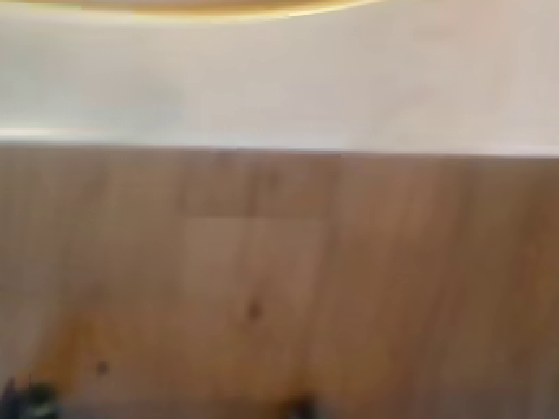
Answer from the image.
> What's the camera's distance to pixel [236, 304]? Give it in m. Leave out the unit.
0.592
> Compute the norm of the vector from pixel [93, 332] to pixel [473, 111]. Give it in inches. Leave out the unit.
11.5
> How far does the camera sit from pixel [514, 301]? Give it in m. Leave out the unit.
0.608
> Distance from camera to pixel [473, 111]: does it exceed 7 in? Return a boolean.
true
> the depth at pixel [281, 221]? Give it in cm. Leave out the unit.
55.5
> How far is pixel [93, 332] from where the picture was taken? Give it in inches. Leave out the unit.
22.9
